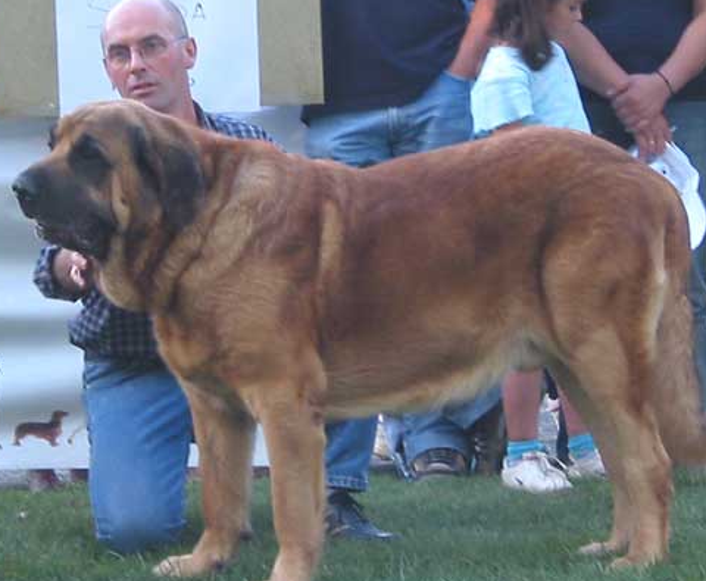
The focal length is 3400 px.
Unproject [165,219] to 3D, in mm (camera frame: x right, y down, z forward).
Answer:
(-523, -197, 9477)

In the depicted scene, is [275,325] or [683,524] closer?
[275,325]

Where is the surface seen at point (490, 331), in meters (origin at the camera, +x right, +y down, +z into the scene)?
(0.41, 0.12, 10.14)

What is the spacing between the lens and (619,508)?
1069 cm

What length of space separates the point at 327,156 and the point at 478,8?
85cm

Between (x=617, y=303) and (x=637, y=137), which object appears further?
(x=637, y=137)

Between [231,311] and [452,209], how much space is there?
2.74ft

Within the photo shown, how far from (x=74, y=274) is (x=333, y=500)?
50.4 inches

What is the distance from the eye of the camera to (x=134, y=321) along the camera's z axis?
11.5 meters

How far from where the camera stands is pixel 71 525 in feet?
40.6

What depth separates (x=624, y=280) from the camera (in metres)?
9.90

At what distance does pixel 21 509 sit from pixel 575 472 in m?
2.26

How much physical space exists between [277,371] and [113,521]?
2038 mm

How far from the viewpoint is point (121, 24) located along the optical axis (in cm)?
1107

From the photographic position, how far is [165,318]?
9.78m

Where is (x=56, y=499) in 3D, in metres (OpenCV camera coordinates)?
(-1.18, 0.83, 13.53)

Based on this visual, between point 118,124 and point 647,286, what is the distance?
1.73m

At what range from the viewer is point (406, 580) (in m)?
9.95

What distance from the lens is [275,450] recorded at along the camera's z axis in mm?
9584

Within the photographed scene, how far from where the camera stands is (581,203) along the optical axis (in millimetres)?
9931

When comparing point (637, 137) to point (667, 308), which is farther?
point (637, 137)
